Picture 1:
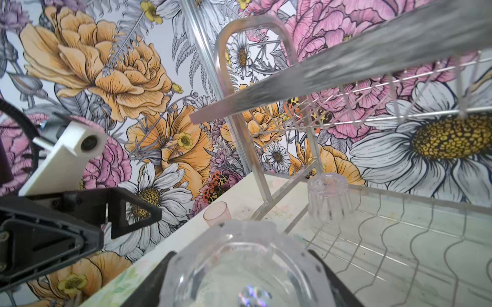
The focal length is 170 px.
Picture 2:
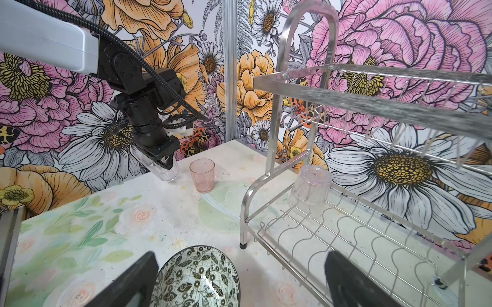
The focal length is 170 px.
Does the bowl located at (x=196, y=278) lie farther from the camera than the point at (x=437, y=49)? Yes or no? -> No
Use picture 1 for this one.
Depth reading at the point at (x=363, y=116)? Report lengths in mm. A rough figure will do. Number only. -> 393
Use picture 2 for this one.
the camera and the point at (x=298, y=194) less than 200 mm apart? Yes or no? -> No
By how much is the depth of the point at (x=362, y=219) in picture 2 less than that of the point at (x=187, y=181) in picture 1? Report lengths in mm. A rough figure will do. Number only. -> 246
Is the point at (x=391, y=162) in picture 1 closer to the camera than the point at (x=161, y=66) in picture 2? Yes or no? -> Yes
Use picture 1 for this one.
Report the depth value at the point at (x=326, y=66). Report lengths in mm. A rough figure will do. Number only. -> 71
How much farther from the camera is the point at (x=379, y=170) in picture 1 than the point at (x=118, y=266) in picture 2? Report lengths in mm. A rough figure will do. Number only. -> 70
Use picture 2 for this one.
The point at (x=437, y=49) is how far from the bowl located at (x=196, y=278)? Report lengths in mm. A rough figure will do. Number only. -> 583
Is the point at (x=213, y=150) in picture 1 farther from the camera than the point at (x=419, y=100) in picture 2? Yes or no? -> Yes
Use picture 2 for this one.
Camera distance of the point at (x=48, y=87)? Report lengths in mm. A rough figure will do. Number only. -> 425
